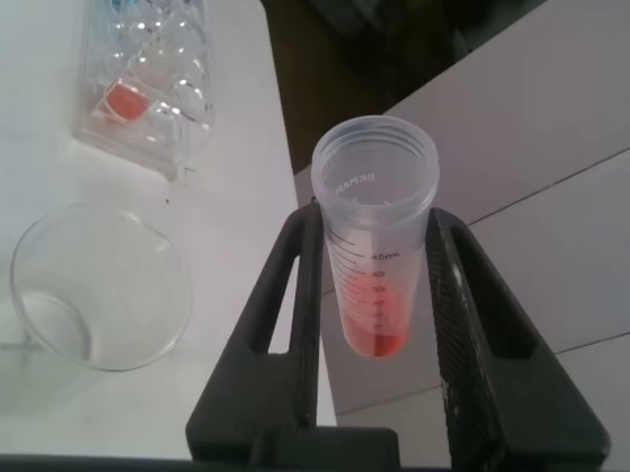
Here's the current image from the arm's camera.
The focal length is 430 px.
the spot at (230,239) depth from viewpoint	16.1 inches
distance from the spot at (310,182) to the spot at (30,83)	42.6 inches
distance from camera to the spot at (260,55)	24.4 inches
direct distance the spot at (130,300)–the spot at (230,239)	6.2 inches
